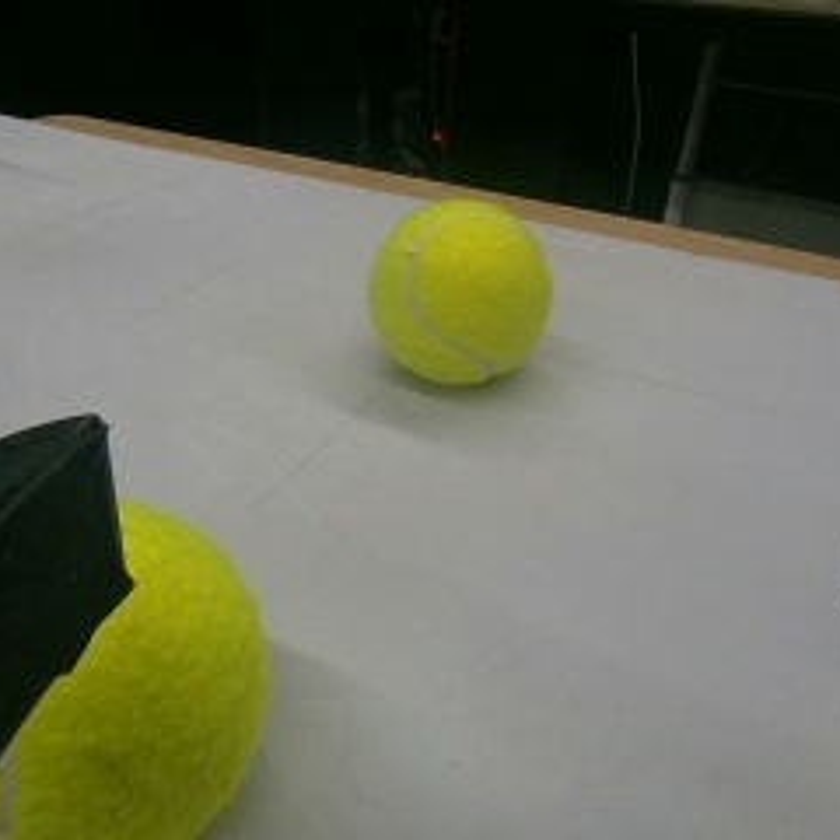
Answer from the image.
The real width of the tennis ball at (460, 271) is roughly 2.5 in.
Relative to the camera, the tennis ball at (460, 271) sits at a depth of 9.7 in.
